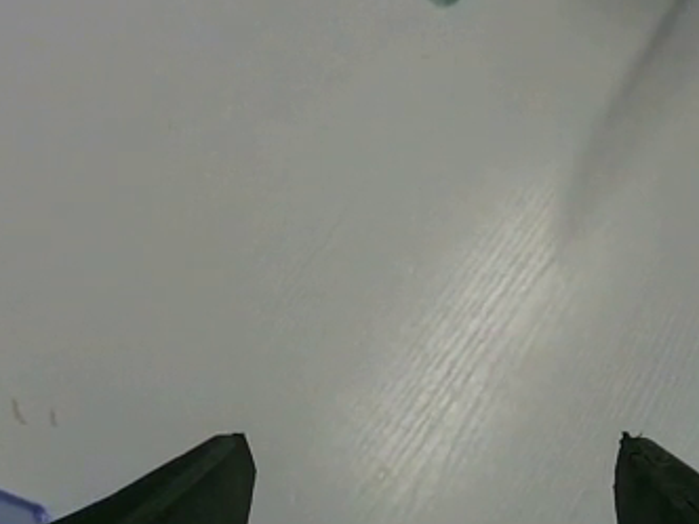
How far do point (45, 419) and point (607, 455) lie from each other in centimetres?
27.6

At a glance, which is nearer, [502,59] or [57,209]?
[57,209]

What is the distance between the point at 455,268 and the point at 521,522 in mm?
138

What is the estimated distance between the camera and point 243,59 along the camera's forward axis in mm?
489

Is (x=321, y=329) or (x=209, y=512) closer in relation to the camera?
(x=209, y=512)

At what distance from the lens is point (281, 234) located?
1.468 ft

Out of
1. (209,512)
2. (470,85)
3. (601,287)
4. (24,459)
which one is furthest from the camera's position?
(470,85)

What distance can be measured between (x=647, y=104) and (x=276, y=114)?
21.7 cm

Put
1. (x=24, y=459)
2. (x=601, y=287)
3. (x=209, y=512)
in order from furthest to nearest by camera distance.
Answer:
(x=601, y=287)
(x=24, y=459)
(x=209, y=512)

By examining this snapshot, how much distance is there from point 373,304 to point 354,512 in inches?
4.23

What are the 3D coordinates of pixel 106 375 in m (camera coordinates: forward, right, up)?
(0.416, -0.117, -0.056)

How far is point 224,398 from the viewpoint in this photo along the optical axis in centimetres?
41.2

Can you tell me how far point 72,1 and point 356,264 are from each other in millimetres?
221

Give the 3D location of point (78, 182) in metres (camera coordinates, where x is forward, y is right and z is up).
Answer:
(0.457, -0.138, 0.040)

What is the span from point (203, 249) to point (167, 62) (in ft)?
0.376

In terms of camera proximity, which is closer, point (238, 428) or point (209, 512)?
point (209, 512)

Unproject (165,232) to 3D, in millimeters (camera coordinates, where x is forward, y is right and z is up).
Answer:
(446, -93, 14)

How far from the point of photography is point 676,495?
10.4 centimetres

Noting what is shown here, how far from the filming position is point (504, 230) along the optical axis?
45.1cm

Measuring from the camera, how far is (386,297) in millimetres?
434

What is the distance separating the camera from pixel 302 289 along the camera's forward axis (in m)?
0.435

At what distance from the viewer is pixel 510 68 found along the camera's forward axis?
0.492 meters

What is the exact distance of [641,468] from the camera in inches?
4.84
